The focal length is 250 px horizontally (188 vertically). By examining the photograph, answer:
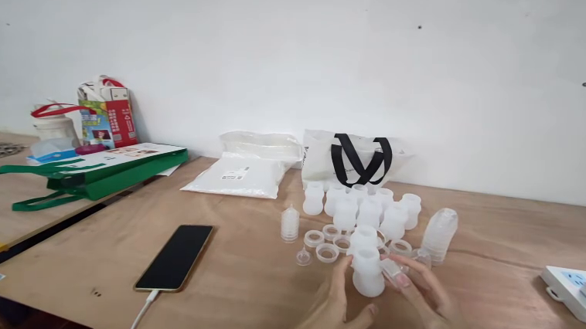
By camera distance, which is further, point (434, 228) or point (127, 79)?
point (127, 79)

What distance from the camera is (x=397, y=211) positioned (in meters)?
0.546

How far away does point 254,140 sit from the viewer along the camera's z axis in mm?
856

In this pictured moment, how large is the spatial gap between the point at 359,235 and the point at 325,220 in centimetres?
17.2

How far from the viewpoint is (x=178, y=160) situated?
36.46 inches

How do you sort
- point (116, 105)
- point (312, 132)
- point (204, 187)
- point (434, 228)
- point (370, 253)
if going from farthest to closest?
point (116, 105), point (204, 187), point (312, 132), point (434, 228), point (370, 253)

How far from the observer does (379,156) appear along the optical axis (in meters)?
0.560

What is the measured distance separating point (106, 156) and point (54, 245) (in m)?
0.335

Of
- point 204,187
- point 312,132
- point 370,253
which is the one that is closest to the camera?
point 370,253

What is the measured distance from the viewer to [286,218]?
1.793 ft

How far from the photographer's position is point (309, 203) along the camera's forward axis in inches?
25.37

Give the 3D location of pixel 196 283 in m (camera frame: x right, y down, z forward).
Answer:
(-0.163, 0.264, 0.484)

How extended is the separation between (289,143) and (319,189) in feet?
0.860

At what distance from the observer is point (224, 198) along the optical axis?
0.718 meters

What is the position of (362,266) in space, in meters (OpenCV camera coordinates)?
(0.110, 0.206, 0.424)

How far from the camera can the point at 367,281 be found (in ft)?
1.400

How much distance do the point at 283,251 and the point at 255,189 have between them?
22.1 cm

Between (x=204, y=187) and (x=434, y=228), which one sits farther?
(x=204, y=187)

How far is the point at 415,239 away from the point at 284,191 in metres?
0.366

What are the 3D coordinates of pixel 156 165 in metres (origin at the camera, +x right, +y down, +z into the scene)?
(-0.456, 0.000, 0.861)

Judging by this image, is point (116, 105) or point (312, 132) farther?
point (116, 105)

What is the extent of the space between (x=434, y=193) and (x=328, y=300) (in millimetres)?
564

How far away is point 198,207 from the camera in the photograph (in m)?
0.679
